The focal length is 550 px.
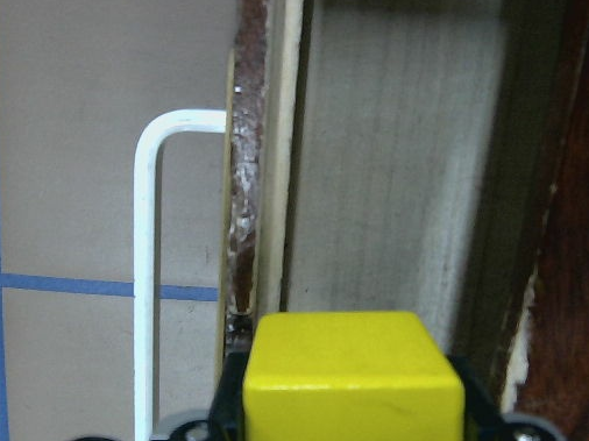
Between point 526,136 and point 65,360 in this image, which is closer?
point 526,136

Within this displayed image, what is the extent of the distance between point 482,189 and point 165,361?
26.3 cm

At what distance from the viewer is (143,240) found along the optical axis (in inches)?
7.45

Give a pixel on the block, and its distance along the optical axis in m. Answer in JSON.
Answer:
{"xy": [352, 395], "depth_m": 0.126}

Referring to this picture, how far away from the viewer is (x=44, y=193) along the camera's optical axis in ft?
1.163

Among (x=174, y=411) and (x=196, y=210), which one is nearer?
(x=196, y=210)

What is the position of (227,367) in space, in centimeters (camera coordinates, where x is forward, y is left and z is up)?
(14.1, 1.7, -3.8)

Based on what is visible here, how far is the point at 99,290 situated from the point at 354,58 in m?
0.252

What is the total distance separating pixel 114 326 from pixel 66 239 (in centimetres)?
6.9

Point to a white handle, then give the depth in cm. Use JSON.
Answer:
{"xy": [144, 268], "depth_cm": 19.2}

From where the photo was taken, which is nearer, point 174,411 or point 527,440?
point 527,440

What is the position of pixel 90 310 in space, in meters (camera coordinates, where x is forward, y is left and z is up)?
(0.378, 0.141, -0.062)

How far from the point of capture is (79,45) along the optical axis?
1.080ft

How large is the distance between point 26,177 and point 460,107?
0.276m

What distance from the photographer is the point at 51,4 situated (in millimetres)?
322

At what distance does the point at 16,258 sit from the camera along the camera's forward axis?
36.6 centimetres

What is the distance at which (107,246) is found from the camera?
14.38 inches

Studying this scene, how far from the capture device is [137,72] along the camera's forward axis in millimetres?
335

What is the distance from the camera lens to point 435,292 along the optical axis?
233 millimetres
